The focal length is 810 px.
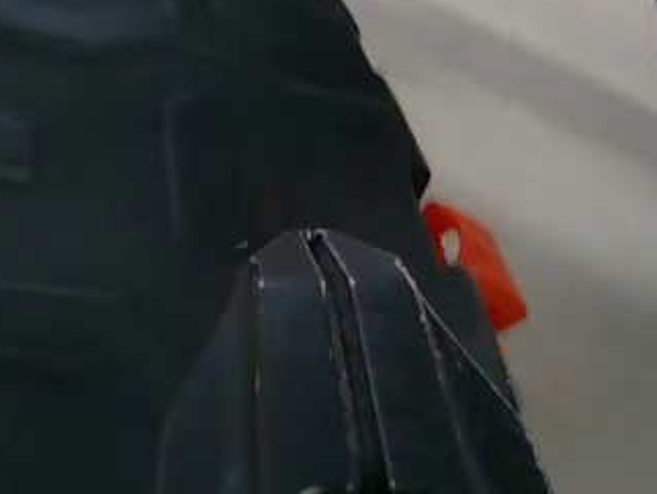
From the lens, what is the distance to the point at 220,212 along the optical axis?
17.5cm

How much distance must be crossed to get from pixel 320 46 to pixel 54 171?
4.30 inches

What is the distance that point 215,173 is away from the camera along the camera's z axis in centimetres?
18.3

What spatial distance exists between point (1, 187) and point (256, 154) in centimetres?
6.0

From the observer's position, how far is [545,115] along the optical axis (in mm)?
386

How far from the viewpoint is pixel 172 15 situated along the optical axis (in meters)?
0.219

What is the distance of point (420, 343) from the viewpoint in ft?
0.233

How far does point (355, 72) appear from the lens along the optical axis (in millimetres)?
258

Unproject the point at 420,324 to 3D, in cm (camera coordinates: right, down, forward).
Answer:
(0.8, 0.7, 7.3)

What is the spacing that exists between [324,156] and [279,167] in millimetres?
30

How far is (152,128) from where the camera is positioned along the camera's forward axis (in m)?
0.188

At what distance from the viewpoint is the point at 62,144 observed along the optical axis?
0.614 ft

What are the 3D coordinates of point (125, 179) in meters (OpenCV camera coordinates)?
(-0.047, -0.016, 0.183)

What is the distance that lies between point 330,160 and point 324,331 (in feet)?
0.517

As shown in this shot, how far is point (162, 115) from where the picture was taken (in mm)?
191

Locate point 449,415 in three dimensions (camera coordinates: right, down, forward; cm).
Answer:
(0.9, 1.3, 6.6)
